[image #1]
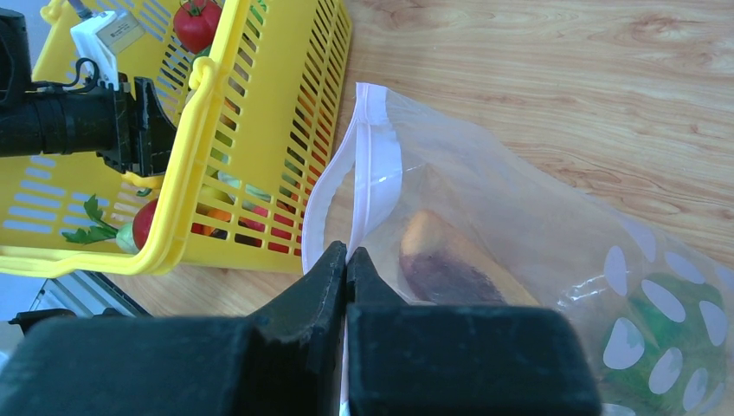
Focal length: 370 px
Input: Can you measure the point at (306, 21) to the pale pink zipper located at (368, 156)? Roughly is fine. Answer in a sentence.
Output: In the real scene, the point at (306, 21) and the pale pink zipper located at (368, 156) are separated by 321 mm, point to point.
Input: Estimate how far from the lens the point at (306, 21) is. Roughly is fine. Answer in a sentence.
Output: Measured from the camera, the point at (306, 21) is 415 mm away.
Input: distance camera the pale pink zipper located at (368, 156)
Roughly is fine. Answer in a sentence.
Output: In this image, the depth of the pale pink zipper located at (368, 156) is roughly 162 mm.
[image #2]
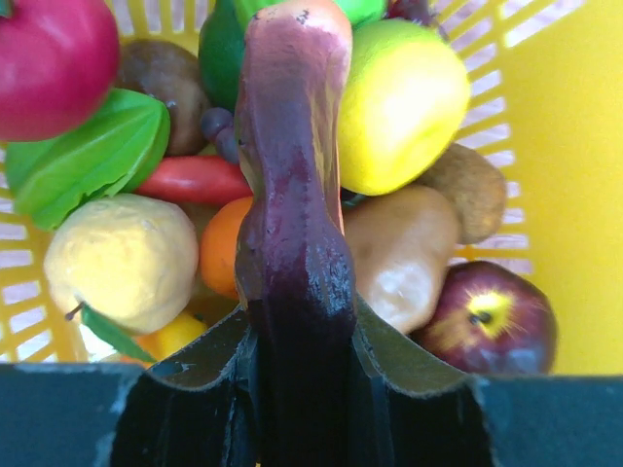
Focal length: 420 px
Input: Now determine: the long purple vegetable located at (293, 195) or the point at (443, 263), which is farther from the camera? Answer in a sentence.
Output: As for the long purple vegetable located at (293, 195) and the point at (443, 263), the farther away is the point at (443, 263).
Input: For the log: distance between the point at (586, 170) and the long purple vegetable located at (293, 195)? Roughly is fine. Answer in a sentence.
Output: The straight-line distance between the point at (586, 170) and the long purple vegetable located at (293, 195) is 167 mm.
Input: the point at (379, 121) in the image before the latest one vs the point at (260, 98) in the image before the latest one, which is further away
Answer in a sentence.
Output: From the camera's viewpoint, the farther of the point at (379, 121) in the image before the latest one and the point at (260, 98) in the image before the latest one is the point at (260, 98) in the image before the latest one.
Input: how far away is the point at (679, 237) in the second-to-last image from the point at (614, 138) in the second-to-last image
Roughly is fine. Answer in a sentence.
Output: The straight-line distance between the point at (614, 138) in the second-to-last image and the point at (679, 237) in the second-to-last image is 108 mm.
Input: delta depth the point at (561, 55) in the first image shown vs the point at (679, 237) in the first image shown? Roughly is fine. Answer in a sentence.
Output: The depth offset of the point at (561, 55) in the first image shown relative to the point at (679, 237) in the first image shown is 96 mm.
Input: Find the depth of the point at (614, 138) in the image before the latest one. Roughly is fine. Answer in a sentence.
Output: Measured from the camera, the point at (614, 138) in the image before the latest one is 365 mm away.
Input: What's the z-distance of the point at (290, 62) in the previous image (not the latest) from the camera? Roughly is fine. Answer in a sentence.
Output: The image puts the point at (290, 62) in the previous image (not the latest) at a depth of 388 mm.
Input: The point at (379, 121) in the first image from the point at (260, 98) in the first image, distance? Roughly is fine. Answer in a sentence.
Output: The point at (260, 98) in the first image lies at a distance from the point at (379, 121) in the first image of about 201 mm.
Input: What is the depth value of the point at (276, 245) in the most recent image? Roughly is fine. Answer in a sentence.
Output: The z-distance from the camera to the point at (276, 245) in the most recent image is 90 mm.
